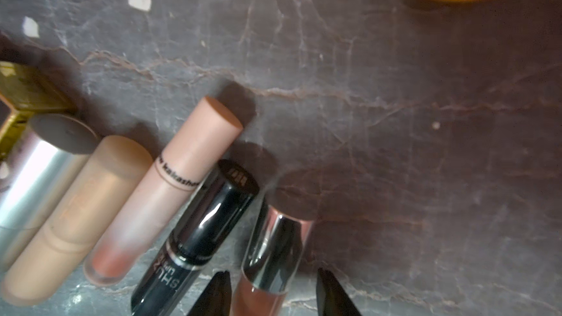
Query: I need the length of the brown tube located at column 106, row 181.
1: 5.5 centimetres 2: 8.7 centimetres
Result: 2
